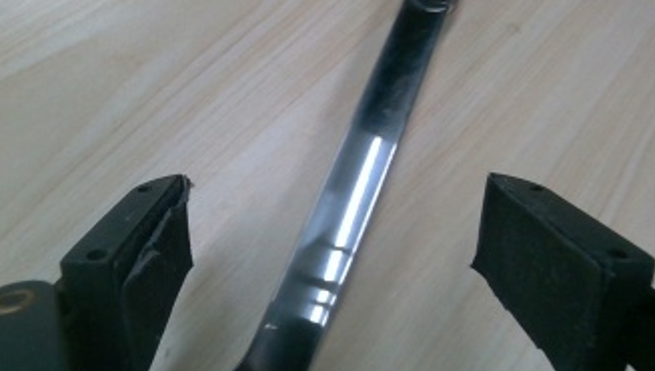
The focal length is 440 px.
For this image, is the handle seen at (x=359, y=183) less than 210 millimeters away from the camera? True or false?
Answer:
true
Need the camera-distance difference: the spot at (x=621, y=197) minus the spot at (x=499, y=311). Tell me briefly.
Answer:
My estimate is 24 millimeters.
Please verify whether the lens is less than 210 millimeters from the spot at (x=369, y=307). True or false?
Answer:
true
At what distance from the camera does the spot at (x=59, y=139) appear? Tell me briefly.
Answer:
131 millimeters.
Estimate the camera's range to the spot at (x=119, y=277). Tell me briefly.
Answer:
62 millimeters or so.
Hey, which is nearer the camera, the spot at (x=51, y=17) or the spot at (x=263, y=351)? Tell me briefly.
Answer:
The spot at (x=263, y=351) is the nearer one.
